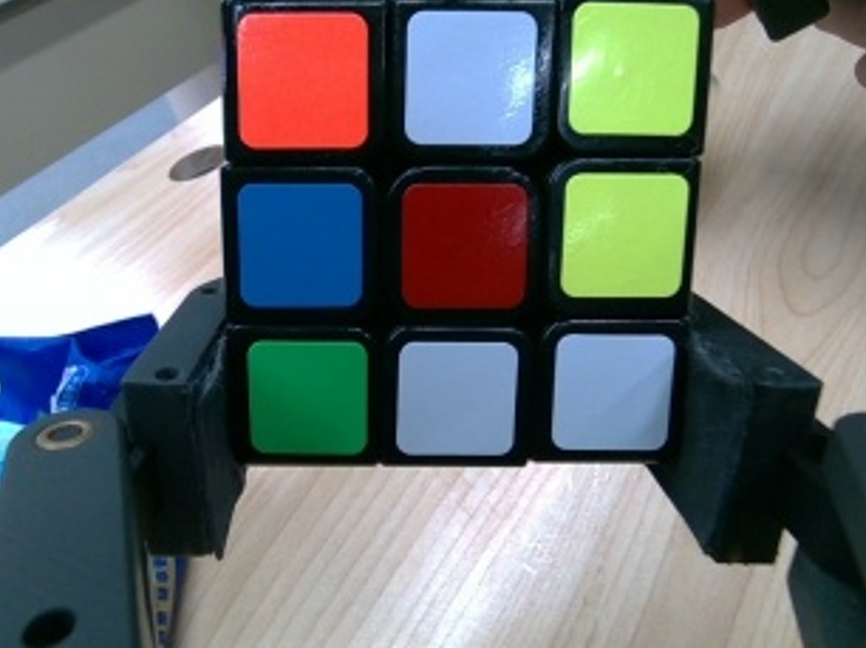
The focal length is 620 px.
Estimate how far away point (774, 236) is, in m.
0.249
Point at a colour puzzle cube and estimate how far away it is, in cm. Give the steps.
Position in the image: (462, 131)
Endpoints: (224, 227), (691, 227)
Span in the image = 691 - 224 = 467 px
Real span: about 6.0 cm
Depth = focal length * real span / span in the image = 620 * 6.0 / 467 = 8.0 cm
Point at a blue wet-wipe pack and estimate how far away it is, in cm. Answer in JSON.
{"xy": [9, 380], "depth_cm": 25.3}
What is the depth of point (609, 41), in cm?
7.4
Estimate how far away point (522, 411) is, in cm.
8.3
